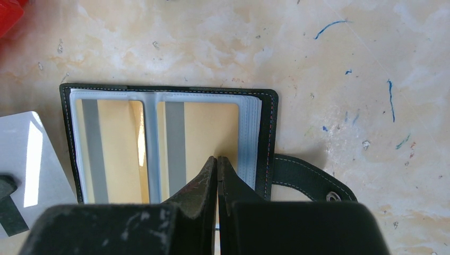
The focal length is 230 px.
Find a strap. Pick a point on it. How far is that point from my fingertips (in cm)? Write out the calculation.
Where the fingertips would meet: pixel (219, 160), depth ≈ 14.9 cm
Strap: pixel (297, 175), depth ≈ 14.7 cm
Forward = object depth − fingertip depth = 14.7 − 14.9 = -0.2 cm
Right of the fingertips ≈ 5.0 cm
Down from the fingertips ≈ 0.9 cm
Distance = √(forward² + right² + down²) = √((-0.2)² + 5.0² + 0.9²) = 5.1 cm
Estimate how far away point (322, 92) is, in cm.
13.8
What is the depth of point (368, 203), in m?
0.146
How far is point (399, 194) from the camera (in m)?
0.141
